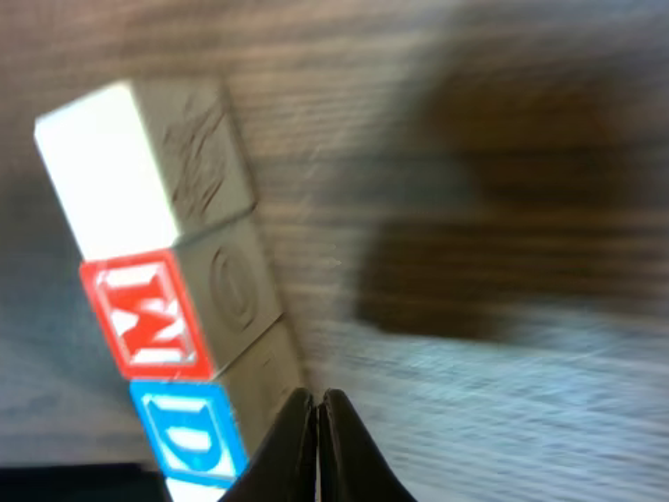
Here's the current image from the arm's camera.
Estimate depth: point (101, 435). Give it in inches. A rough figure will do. Approx. 7 inches.
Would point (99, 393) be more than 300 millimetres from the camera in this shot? No.
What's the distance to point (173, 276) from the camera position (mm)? Approx. 89 millimetres.
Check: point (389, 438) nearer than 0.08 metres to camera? No.
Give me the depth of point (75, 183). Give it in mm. Approx. 90 millimetres.
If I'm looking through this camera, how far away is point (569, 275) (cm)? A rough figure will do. Approx. 9 centimetres.
